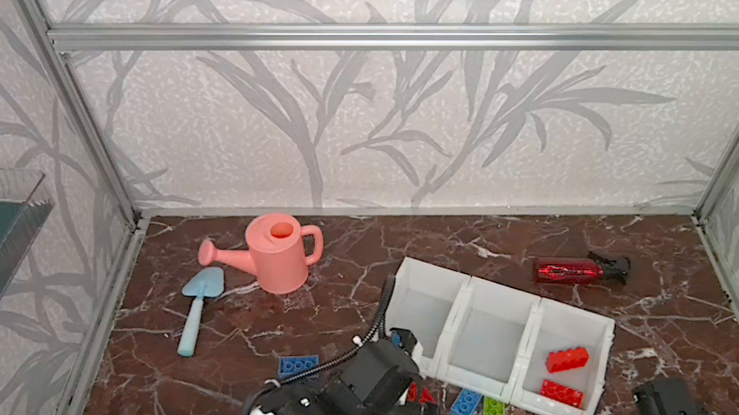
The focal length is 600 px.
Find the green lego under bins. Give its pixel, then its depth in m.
(493, 410), 0.935 m
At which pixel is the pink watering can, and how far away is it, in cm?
(281, 252), 102.6 cm
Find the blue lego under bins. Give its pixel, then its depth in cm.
(467, 403), 94.6 cm
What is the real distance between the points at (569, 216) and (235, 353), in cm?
70.6
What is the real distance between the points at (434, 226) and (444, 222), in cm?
2.5
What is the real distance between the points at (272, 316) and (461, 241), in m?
0.391
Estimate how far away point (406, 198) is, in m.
1.254
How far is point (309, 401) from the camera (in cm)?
59.1
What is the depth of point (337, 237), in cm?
119.4
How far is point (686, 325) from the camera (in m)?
1.061
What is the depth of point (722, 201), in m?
1.218
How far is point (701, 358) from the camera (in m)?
1.022
